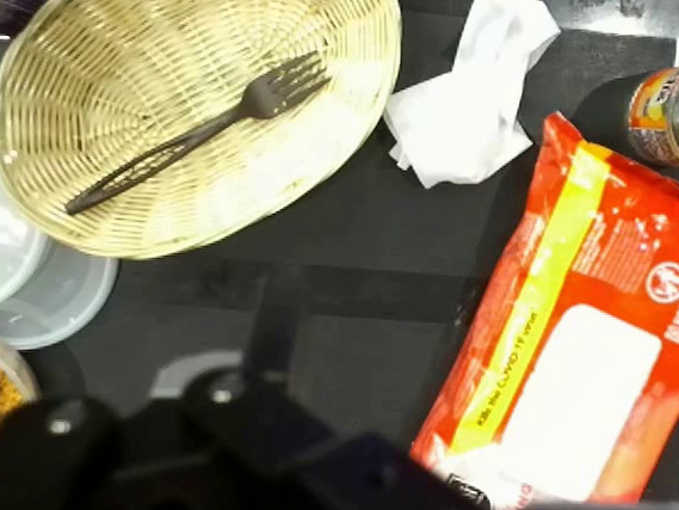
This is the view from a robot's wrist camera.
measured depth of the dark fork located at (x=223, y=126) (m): 0.510
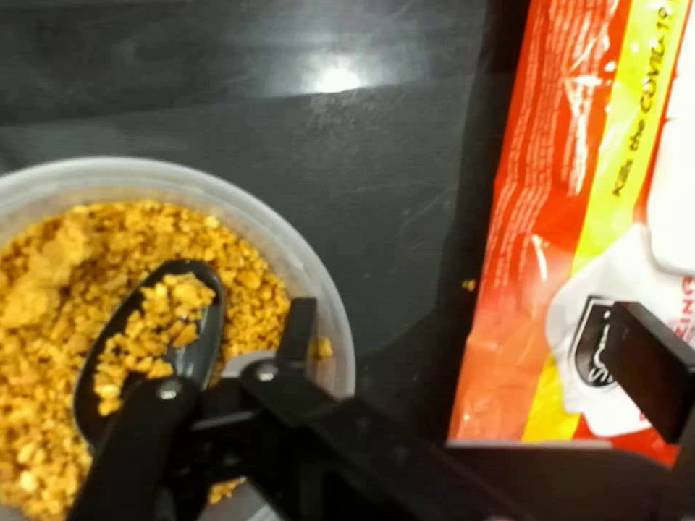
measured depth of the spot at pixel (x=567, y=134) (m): 0.171
